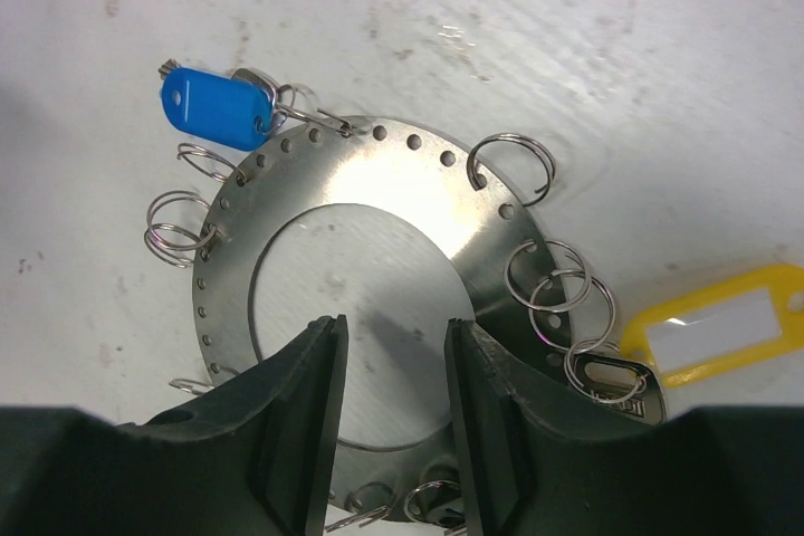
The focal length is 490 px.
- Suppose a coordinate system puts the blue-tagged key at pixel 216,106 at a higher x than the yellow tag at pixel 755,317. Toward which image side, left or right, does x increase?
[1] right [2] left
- 2
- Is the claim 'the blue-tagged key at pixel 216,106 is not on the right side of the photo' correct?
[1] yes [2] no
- 1
